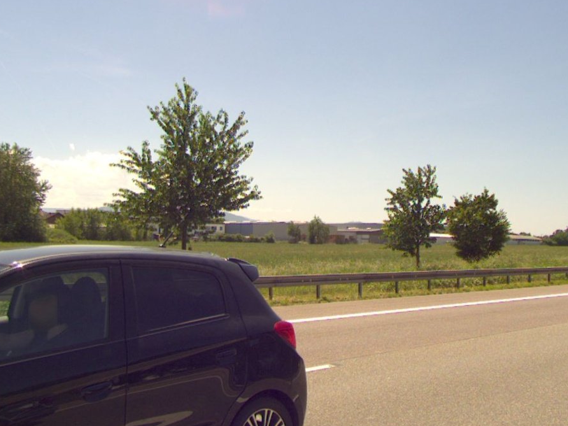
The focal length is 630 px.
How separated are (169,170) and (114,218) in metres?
2.39

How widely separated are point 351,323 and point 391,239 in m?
20.6

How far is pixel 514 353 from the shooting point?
9095 mm

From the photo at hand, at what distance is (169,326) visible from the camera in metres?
5.04

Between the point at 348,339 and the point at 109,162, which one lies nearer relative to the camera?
the point at 348,339

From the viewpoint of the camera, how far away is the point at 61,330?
175 inches

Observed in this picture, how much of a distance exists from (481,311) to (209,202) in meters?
9.96

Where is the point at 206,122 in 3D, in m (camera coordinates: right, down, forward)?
(-2.70, -2.99, 21.89)

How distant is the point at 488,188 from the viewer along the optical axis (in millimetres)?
36489

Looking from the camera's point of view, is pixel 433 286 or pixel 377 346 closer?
pixel 377 346

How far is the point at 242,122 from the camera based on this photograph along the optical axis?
22678 mm

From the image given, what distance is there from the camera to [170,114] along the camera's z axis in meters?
23.1

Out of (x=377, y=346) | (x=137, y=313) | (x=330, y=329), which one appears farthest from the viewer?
(x=330, y=329)

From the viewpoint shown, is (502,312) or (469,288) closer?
(502,312)

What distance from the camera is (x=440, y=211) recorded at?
3163 cm

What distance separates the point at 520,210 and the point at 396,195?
33.2 ft

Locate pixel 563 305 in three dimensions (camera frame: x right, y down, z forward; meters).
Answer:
(7.25, 2.34, 16.82)

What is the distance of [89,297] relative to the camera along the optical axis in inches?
125

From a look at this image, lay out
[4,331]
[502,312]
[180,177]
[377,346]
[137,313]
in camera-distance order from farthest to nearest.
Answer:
[180,177] → [502,312] → [377,346] → [4,331] → [137,313]

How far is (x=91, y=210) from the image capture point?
20.8 meters

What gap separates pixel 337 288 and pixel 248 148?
593 centimetres

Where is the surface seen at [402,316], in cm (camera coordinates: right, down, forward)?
(259, 220, 1405)

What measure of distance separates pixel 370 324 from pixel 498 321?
2758 millimetres
